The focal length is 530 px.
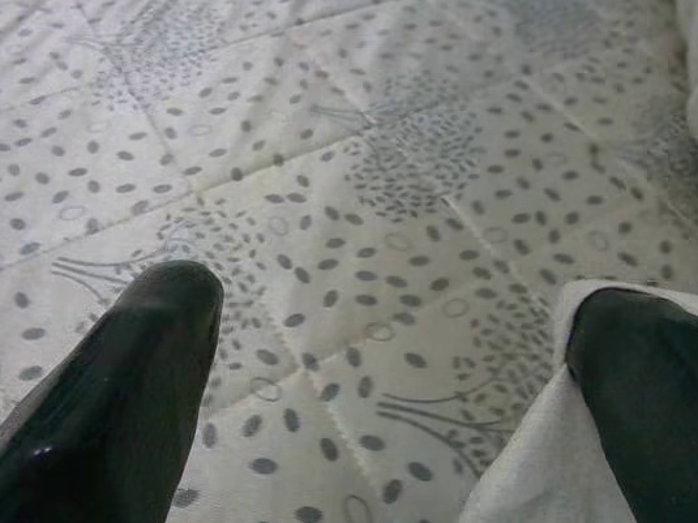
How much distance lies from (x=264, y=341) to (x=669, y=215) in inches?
8.11

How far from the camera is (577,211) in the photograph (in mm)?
258

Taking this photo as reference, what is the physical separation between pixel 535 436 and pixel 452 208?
16.6 cm

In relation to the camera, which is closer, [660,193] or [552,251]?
[552,251]

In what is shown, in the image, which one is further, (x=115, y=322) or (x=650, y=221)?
(x=650, y=221)

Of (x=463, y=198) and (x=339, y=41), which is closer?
(x=463, y=198)

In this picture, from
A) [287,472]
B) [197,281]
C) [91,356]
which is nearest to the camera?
[91,356]

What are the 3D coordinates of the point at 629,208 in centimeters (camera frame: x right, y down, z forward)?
(14.0, -2.7, 26.1)

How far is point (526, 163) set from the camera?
0.903ft

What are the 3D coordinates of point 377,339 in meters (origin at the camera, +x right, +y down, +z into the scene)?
(0.012, 0.032, 0.218)

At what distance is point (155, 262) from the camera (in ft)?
0.75

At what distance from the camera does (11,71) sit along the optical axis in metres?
0.31

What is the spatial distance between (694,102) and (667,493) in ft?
0.97

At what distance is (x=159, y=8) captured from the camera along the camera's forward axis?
0.34 meters

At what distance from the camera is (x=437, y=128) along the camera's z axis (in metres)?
0.29

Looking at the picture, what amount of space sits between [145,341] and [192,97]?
0.25 m

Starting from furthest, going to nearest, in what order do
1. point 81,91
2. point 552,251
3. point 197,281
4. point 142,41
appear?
point 142,41 → point 81,91 → point 552,251 → point 197,281

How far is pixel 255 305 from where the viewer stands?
0.23 m

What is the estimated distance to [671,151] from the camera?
285 mm

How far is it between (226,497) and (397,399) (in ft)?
0.23

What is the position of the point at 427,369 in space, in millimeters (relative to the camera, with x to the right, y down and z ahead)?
(31, 43, 211)

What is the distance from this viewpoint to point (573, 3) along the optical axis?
364 mm

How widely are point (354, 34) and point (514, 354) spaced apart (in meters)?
0.23
